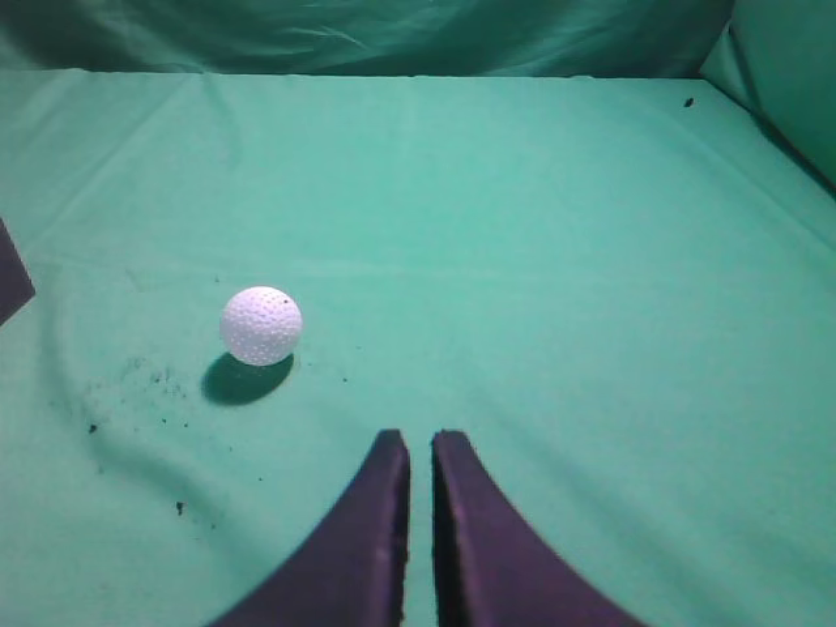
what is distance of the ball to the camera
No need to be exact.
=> It's roughly 31 cm from the lens.
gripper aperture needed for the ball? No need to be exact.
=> The ball: about 4 cm.
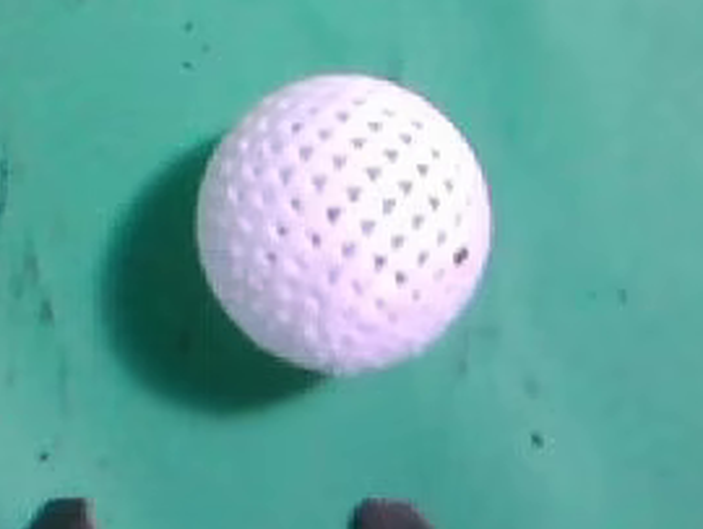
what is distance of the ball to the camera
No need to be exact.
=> It's roughly 16 cm from the lens.
